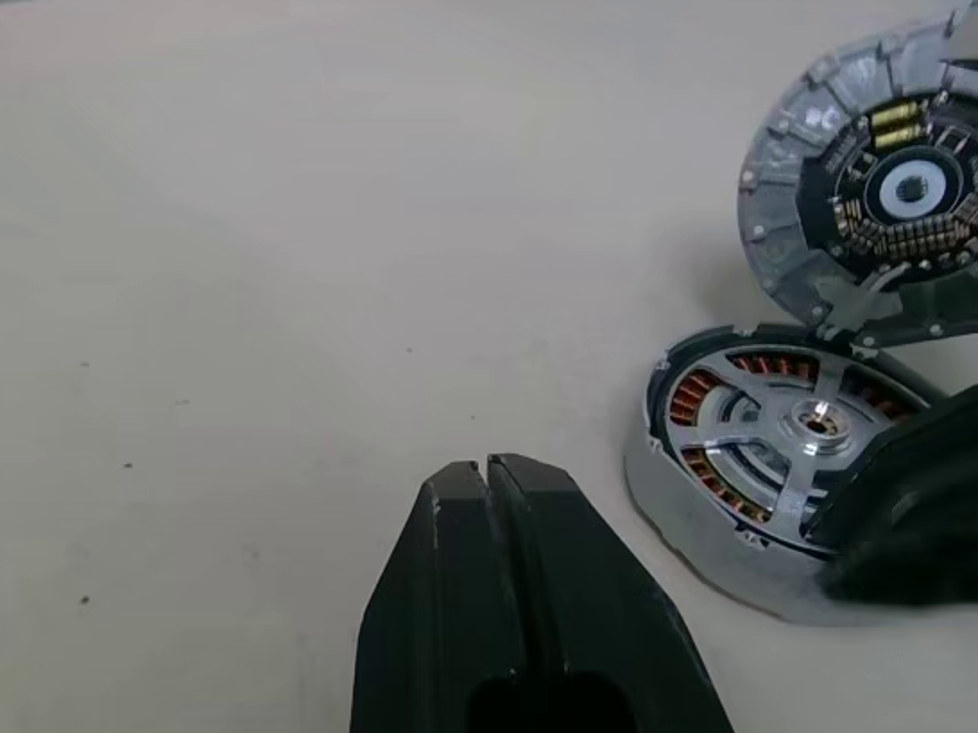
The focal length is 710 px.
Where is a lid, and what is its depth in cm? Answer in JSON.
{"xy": [860, 169], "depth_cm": 18.6}
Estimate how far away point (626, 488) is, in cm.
19.3
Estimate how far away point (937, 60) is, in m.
0.174
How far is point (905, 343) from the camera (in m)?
0.192
